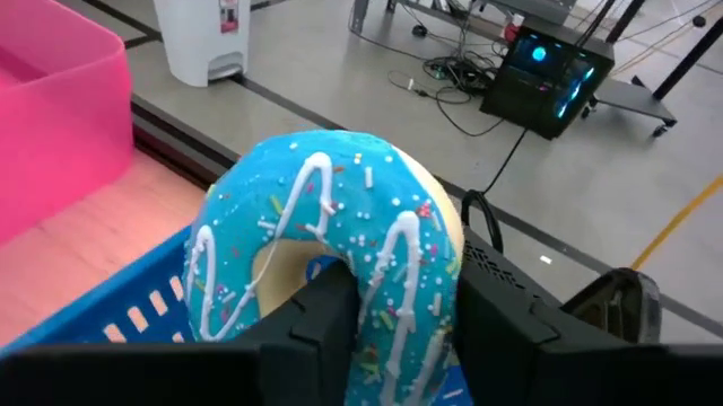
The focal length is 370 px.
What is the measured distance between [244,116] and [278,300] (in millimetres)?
1647

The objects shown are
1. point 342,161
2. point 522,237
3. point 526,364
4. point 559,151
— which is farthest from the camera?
point 559,151

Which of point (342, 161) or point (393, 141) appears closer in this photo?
point (342, 161)

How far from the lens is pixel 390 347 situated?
0.083 metres

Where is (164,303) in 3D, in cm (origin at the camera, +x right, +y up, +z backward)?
(-7.7, -3.8, -14.0)

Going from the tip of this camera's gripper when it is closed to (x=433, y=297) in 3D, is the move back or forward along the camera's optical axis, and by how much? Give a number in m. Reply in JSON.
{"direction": "back", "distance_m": 0.028}

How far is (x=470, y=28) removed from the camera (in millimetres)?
2346

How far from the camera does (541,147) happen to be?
6.417 ft

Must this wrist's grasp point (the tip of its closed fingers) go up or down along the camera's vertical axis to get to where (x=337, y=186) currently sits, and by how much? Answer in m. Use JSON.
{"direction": "up", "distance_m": 0.023}

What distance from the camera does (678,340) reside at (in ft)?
4.189

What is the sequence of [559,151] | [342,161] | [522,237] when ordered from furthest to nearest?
1. [559,151]
2. [522,237]
3. [342,161]

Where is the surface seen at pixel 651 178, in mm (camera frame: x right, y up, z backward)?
(1570, 149, -1973)

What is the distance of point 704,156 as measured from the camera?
7.485ft

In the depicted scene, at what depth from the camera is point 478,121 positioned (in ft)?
6.541

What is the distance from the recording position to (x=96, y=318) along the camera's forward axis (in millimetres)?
116

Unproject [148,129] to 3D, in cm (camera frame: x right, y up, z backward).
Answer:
(-11.9, 4.3, -20.1)

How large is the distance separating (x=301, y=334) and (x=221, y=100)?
1784mm

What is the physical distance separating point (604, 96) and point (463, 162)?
132.6 centimetres

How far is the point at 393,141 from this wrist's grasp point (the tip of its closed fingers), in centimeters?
163.6

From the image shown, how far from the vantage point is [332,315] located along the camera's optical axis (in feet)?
0.226

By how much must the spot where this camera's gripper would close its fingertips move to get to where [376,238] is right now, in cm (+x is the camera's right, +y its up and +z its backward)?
(-0.8, 1.1, 2.9)

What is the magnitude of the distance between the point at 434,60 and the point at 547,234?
54.32 inches

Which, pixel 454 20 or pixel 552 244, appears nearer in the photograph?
pixel 552 244

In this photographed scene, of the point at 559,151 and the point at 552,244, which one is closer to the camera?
the point at 552,244

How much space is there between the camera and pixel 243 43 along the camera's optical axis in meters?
1.709

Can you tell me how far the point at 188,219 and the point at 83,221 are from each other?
0.047m

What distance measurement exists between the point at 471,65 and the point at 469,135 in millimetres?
696
